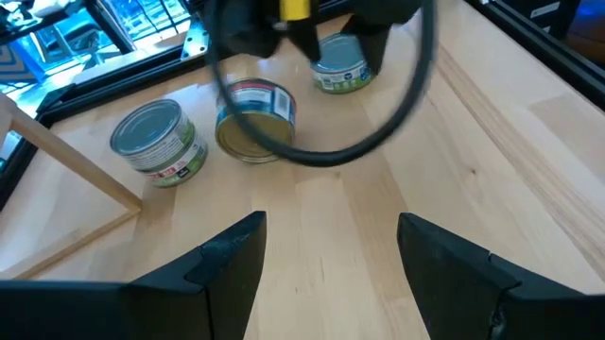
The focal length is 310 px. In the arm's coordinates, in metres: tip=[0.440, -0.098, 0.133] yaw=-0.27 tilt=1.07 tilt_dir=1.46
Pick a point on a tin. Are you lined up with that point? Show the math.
Tin: at (256, 117)
Going straight down, the gripper lands at: (378, 324)
Error right in the image ≈ -0.076 m
Error up in the image ≈ 0.162 m
Image right, in the arm's axes = (cos(yaw), sin(yaw)) = (cos(-0.27), sin(-0.27)) = (0.964, -0.267)
Image up, in the arm's axes = (-sin(yaw), cos(yaw)) = (0.267, 0.964)
Move = error right * image right + error up * image up = -0.076 * (0.964, -0.267) + 0.162 * (0.267, 0.964) = (-0.030, 0.176) m
Goal = tip + move = (0.440, -0.098) + (-0.030, 0.176) = (0.410, 0.078) m
Distance to move = sqrt((-0.030)^2 + 0.176^2) = 0.179 m
Lined up (within 0.02 m)? 0.179 >= 0.02, so no
